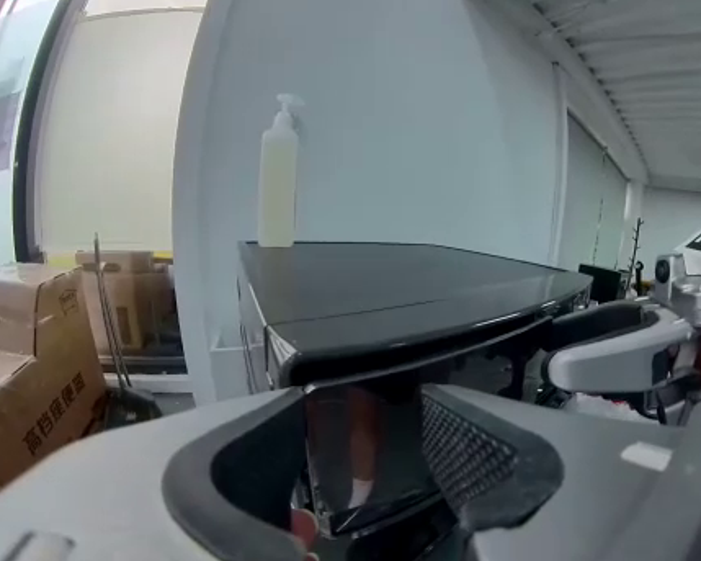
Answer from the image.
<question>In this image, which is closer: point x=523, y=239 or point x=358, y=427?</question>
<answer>Point x=358, y=427.</answer>
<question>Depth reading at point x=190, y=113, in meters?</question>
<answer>0.632 m.</answer>
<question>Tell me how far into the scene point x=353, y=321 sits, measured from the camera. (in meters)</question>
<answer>0.118 m.</answer>
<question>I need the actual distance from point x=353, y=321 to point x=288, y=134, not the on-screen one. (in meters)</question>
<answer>0.415 m.</answer>
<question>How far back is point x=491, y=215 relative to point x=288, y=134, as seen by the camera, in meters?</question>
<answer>0.813 m.</answer>
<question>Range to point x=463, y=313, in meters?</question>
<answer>0.129 m.</answer>
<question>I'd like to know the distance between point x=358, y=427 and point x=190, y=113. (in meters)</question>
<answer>0.963 m.</answer>
